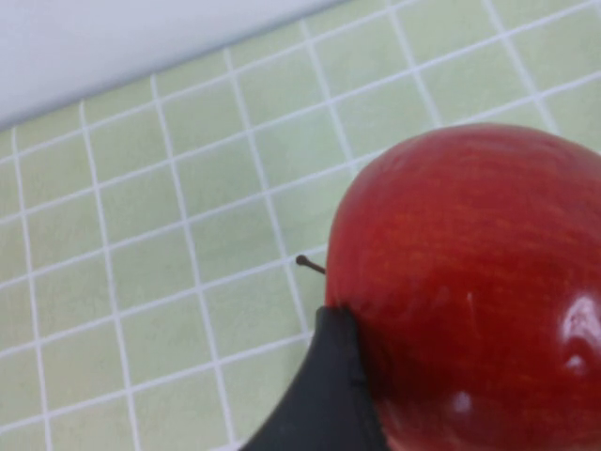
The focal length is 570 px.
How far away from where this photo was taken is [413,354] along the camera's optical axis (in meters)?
0.10

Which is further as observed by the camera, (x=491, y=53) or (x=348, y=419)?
(x=491, y=53)

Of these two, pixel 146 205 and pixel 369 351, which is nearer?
pixel 369 351

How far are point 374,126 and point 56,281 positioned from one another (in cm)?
20.6

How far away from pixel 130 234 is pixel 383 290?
0.25m

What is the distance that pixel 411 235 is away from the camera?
0.359 ft

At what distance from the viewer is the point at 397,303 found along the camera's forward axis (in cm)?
10.6

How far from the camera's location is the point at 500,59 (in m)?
0.30

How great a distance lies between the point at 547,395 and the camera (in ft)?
0.32

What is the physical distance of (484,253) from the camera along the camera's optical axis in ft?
0.34

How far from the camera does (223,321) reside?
0.987ft

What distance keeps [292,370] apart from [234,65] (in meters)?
0.19

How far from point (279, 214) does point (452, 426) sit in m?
0.22

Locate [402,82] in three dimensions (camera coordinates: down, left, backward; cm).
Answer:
(-8.4, -5.9, -31.7)

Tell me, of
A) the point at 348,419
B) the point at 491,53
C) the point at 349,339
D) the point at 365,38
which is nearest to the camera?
the point at 348,419

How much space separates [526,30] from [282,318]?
20.1 cm

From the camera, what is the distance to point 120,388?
1.003 ft

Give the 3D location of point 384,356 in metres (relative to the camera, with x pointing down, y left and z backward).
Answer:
(0.023, -0.016, -0.106)

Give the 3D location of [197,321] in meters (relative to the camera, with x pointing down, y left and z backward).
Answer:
(0.048, 0.053, -0.305)

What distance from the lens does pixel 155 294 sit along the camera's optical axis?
1.043 feet

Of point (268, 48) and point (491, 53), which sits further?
point (268, 48)

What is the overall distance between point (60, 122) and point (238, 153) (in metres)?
0.13

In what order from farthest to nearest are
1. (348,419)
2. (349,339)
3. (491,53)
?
(491,53), (349,339), (348,419)
